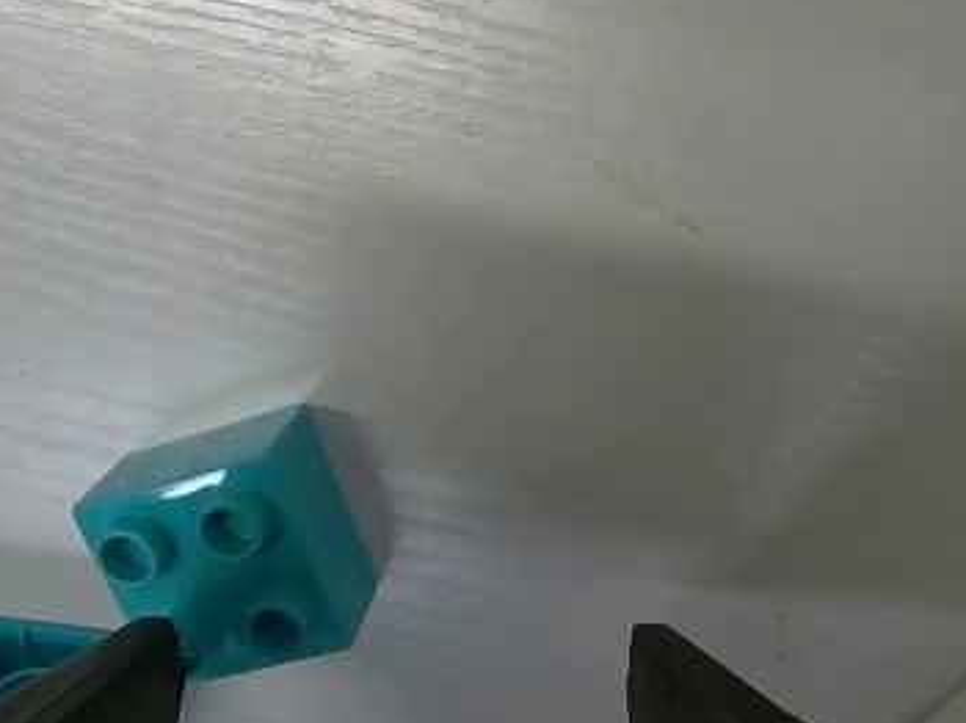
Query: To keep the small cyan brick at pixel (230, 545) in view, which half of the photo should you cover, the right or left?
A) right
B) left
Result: A
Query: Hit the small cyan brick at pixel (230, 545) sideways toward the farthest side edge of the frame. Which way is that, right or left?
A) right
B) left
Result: A
